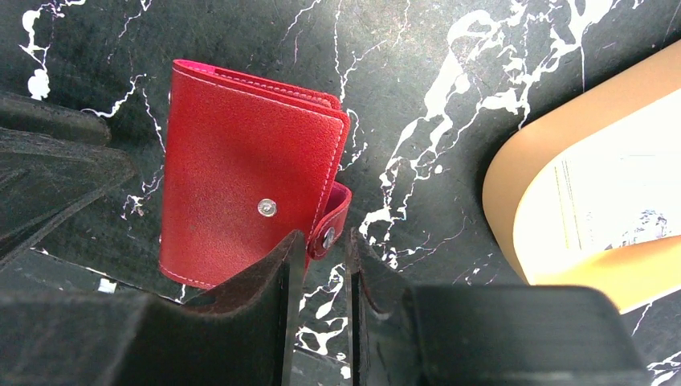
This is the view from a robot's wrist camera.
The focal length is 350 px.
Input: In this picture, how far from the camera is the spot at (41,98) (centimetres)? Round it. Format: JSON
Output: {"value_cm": 16}
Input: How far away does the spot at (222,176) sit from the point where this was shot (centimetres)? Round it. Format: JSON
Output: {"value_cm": 15}
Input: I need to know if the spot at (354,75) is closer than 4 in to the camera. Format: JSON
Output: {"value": false}
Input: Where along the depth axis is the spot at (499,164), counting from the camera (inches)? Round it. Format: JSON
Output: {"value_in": 6}
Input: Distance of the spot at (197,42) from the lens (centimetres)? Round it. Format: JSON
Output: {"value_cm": 15}
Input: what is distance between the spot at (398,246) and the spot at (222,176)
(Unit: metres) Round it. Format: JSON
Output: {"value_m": 0.10}
